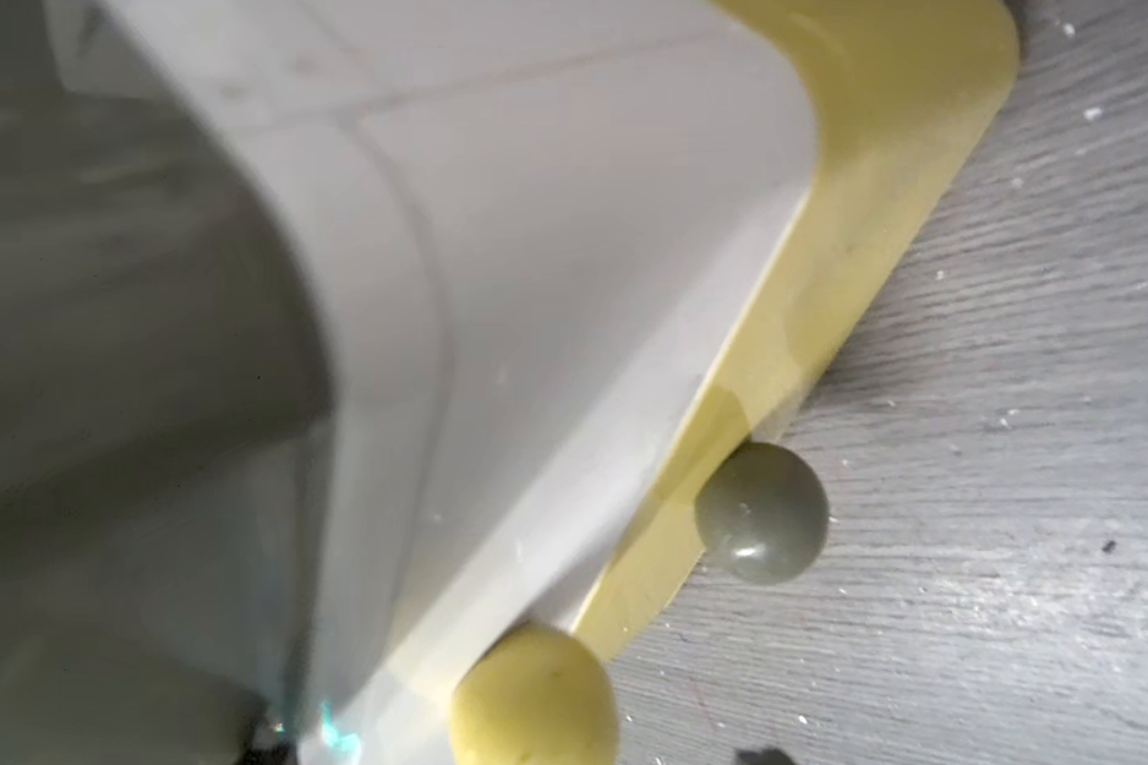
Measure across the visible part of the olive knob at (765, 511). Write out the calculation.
True span ≈ 2.8 cm
Opposite edges: (734, 574), (795, 452)
Span in pixels = √((795 - 734)² + (574 - 452)²) = 136 px
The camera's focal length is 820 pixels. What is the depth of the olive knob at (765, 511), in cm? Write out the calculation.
Depth = focal length × true span / span in pixels = 820 × 2.8 / 136 = 16.9 cm
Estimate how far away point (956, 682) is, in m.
0.202
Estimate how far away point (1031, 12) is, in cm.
14.6
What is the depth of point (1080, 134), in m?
0.146
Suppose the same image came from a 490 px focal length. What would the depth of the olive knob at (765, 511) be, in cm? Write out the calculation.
Depth = focal length × true span / span in pixels = 490 × 2.8 / 136 = 10.1 cm
